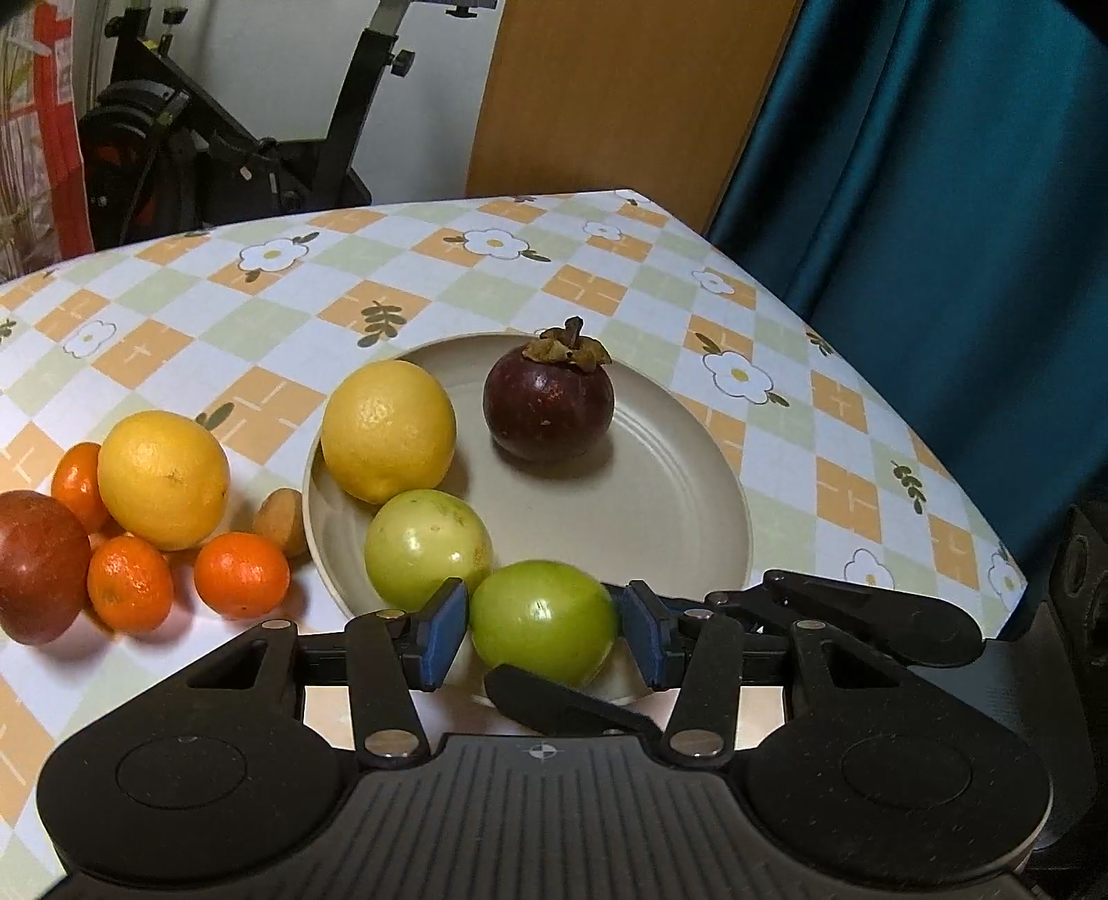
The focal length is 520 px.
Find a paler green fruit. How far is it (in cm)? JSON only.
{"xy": [428, 549], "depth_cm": 16.5}
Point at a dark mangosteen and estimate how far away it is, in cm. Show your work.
Location: (549, 402)
Edge pixels: (488, 428), (606, 371)
Size in pixels = sqrt((606 - 488)^2 + (428 - 371)^2) = 131 px
Real size: about 5.8 cm
Distance = focal length * real size / size in pixels = 520 * 5.8 / 131 = 23.0 cm
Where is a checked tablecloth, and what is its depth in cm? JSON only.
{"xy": [208, 305], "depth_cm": 28.0}
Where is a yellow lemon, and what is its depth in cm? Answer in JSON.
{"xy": [388, 431], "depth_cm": 18.3}
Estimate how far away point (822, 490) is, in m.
0.29
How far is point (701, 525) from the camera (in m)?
0.24
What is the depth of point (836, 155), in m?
0.45
